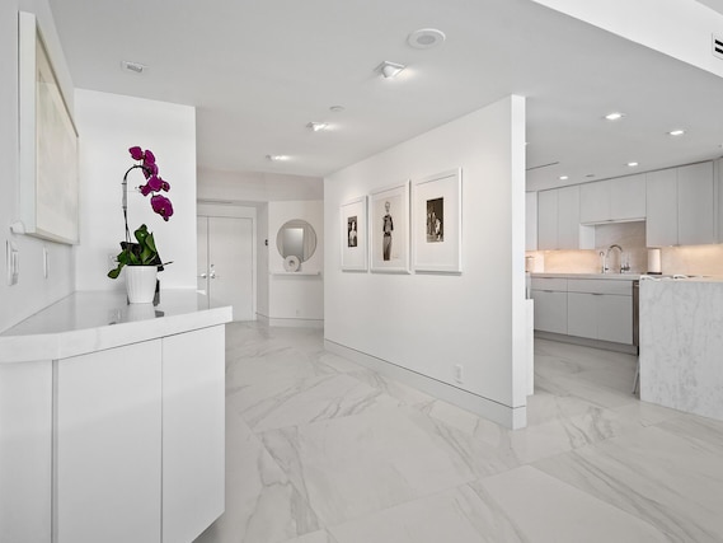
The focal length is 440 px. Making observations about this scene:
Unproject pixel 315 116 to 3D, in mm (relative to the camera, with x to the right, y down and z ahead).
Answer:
(-356, -1217, 3507)

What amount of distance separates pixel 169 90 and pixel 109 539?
8.73 feet

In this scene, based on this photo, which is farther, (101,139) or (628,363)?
(628,363)

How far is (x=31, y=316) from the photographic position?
5.03 ft

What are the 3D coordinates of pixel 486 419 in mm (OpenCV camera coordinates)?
(904, 1067, 3190)

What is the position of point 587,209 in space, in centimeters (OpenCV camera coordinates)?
(320, -88, 618)

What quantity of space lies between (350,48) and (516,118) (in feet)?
4.22

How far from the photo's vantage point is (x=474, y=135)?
10.9 feet

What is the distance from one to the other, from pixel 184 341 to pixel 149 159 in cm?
110

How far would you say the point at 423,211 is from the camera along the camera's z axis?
3889mm

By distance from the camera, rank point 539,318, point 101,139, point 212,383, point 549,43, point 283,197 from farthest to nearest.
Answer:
point 283,197
point 539,318
point 101,139
point 549,43
point 212,383

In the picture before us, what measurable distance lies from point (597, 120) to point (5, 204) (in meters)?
3.77

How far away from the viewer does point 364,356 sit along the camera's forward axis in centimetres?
485

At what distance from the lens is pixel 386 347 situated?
444cm

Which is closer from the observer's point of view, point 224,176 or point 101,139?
point 101,139

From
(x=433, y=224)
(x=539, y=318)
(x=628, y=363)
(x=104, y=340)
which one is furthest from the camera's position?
(x=539, y=318)

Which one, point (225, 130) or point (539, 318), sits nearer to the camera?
point (225, 130)

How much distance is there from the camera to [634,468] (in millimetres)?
2369

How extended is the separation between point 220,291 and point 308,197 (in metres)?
2.45

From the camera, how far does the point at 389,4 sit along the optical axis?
6.41ft

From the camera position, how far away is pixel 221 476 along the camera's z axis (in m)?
1.78

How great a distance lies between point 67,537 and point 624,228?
22.4 feet

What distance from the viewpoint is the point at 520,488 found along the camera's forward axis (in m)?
2.18
